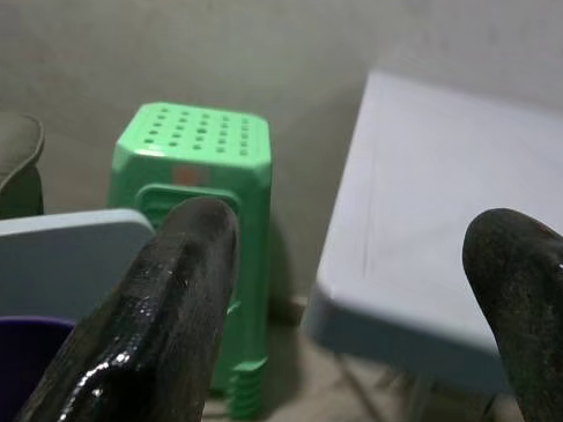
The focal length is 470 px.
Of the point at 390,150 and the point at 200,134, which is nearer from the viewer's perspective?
the point at 390,150

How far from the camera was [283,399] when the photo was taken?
104.7 centimetres

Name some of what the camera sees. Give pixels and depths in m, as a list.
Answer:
- green stool (194, 168): 0.771 m
- table (431, 198): 0.425 m

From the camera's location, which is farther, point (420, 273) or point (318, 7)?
point (318, 7)

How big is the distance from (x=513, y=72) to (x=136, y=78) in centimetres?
79.8

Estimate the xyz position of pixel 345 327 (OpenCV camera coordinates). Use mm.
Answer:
(38, 69, 280)

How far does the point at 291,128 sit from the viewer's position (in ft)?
3.360

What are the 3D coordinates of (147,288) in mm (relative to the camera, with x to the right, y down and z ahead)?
(-18, 11, 67)

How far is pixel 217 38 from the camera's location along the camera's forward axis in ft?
3.172

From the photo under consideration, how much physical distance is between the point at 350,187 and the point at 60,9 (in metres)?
0.894

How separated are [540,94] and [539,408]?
991mm

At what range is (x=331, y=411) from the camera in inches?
40.73

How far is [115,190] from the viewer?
2.599 ft

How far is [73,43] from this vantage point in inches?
40.68

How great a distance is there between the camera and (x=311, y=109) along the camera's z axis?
994 mm

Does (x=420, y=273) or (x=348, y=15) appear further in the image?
(x=348, y=15)

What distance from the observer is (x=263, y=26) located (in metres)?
0.937

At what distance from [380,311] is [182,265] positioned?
21.7 centimetres
